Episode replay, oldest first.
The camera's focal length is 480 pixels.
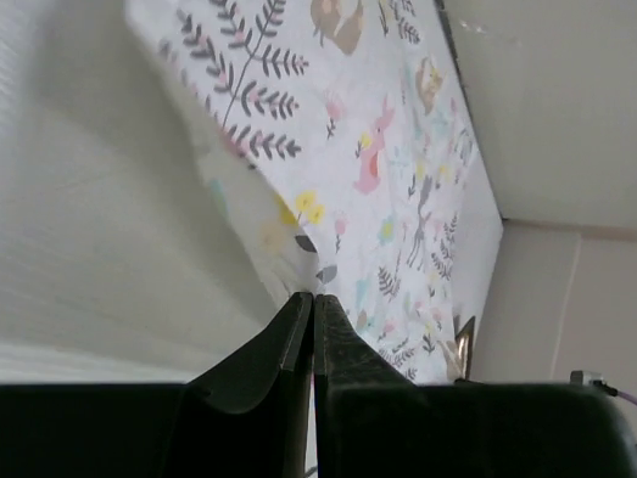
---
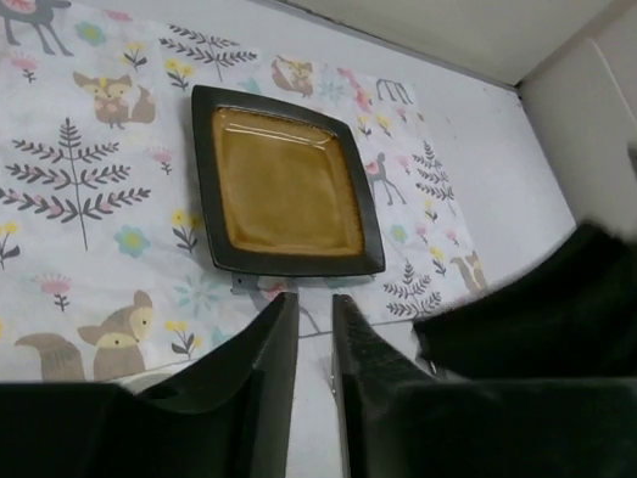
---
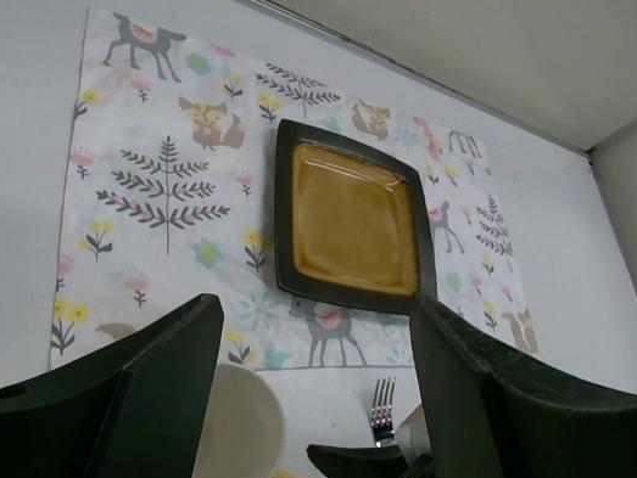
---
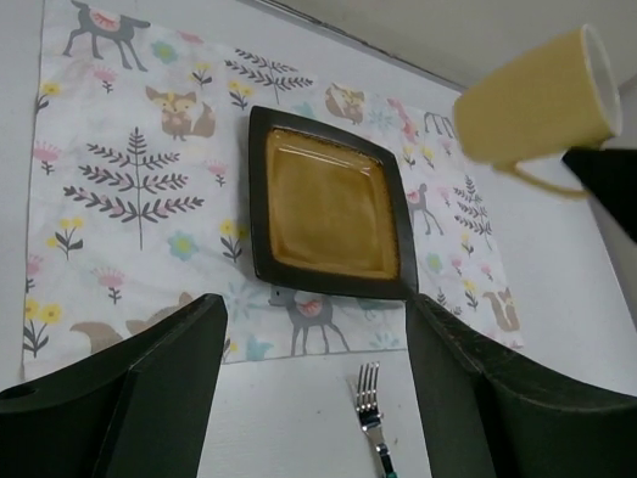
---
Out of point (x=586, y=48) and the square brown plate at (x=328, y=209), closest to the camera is point (x=586, y=48).
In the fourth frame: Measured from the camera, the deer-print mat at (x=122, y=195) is 40.0 centimetres away.
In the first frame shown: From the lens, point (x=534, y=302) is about 94.9 centimetres away.
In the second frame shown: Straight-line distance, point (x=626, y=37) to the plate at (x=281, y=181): 73.5 centimetres.
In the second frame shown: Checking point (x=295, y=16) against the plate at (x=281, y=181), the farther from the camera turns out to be point (x=295, y=16).
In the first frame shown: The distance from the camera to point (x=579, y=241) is 95.1 centimetres.
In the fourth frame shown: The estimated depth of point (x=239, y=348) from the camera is 40.0 centimetres.
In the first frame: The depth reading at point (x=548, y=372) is 89.1 centimetres.
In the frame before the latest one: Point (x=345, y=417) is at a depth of 42.3 centimetres.
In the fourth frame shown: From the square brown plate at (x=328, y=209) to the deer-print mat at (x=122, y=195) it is 20.6 centimetres.
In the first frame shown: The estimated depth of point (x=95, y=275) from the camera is 20.7 centimetres.
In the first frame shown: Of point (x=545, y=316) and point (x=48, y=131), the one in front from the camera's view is point (x=48, y=131).
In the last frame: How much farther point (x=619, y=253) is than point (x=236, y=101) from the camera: 34.9 centimetres.
